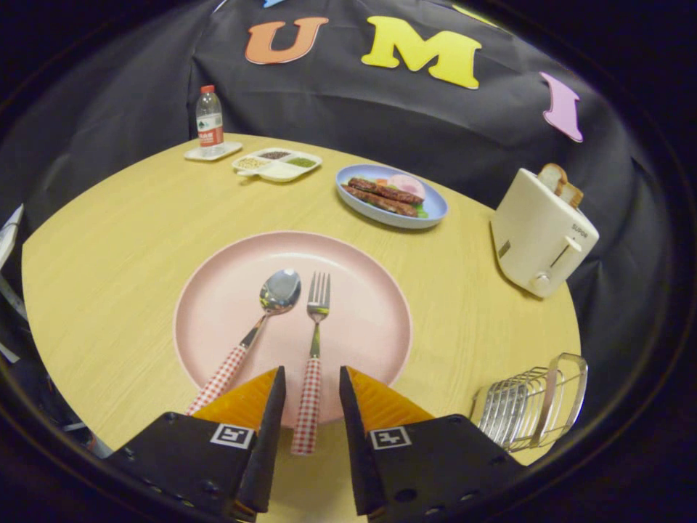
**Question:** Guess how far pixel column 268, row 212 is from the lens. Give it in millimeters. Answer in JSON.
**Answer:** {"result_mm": 305}

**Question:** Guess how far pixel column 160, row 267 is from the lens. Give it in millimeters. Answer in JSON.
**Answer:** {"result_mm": 191}

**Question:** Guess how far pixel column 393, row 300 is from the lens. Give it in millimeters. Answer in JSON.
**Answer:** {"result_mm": 209}

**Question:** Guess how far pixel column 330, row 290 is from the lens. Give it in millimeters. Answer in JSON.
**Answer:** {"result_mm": 220}

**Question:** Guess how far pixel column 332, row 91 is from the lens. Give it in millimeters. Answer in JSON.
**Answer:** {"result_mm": 512}

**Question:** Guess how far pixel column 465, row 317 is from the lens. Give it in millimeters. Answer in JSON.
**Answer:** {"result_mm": 236}

